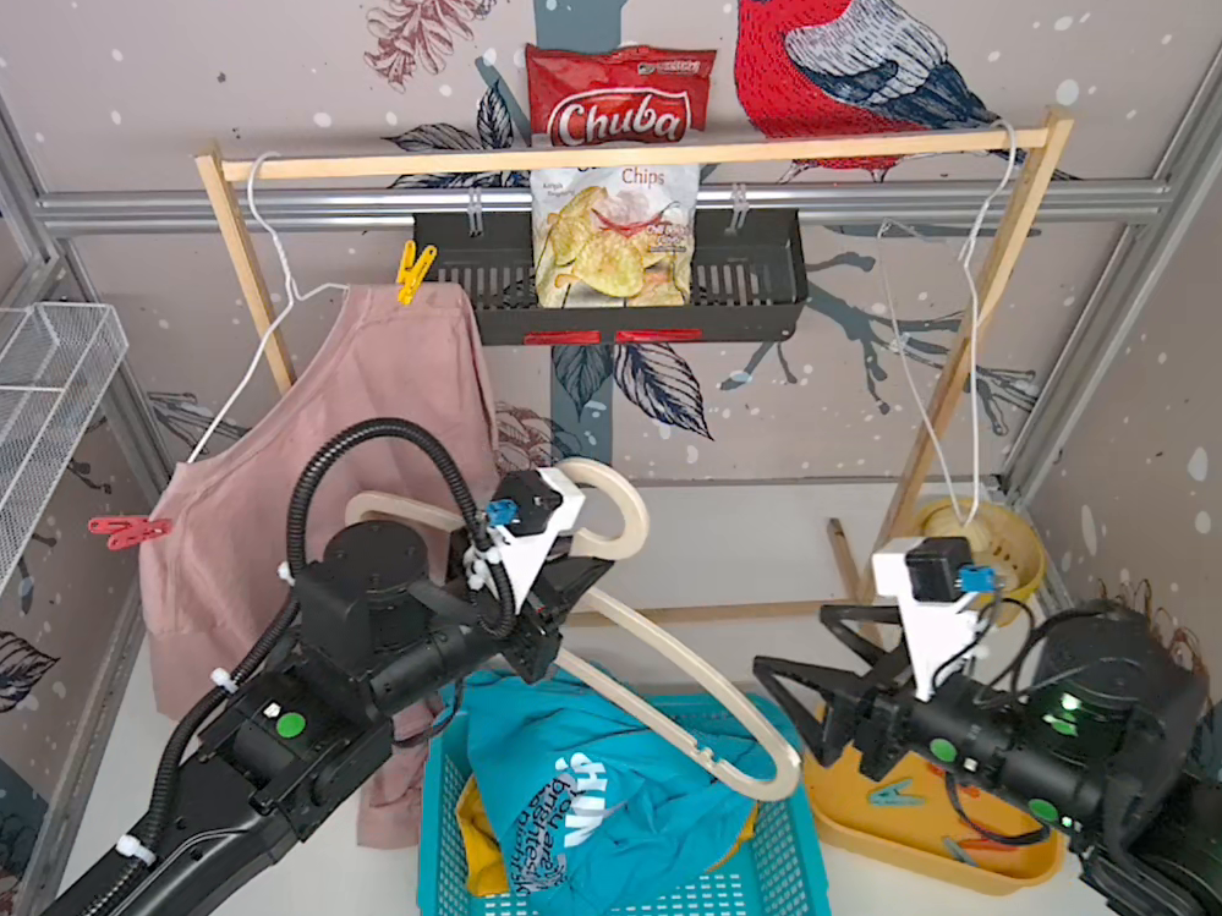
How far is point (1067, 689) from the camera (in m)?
0.44
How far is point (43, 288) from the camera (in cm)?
94.0
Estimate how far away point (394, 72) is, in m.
0.88
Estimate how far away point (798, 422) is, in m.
1.23
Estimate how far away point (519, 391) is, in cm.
117.1
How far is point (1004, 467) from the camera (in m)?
1.26
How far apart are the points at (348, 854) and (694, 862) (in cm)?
34.9
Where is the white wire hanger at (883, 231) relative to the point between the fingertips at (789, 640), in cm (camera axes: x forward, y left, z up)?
40.2, -21.7, 43.3
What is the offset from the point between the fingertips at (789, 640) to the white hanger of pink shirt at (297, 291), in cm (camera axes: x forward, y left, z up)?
6.4, 36.0, 26.2
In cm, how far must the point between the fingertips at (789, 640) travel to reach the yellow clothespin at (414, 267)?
45.5
